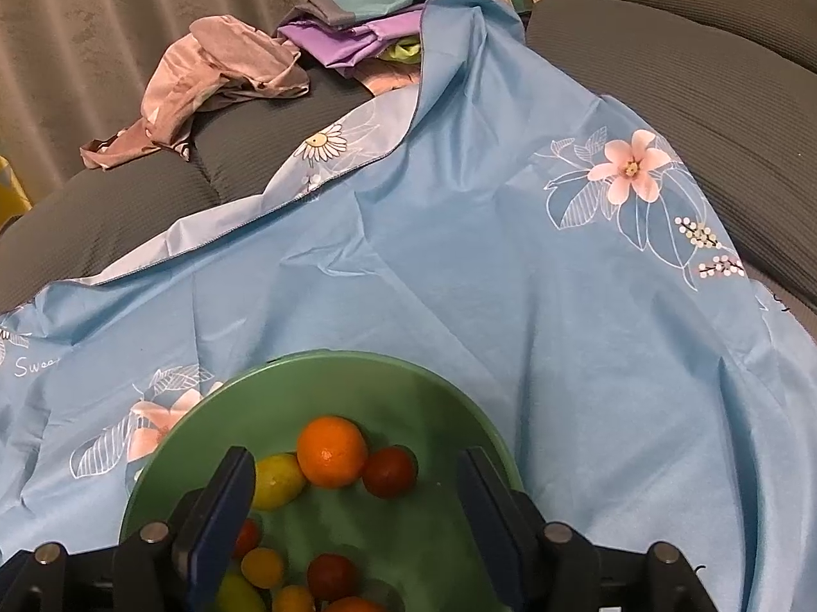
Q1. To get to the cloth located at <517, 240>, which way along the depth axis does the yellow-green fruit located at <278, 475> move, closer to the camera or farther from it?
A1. farther

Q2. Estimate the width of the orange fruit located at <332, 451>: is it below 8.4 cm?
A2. Yes

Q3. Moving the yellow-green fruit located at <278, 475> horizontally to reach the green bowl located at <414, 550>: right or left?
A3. right

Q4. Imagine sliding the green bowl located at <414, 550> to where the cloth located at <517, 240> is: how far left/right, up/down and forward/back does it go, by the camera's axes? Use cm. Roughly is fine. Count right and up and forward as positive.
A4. [14, 23, 18]

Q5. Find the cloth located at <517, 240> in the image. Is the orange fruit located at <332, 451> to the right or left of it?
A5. left

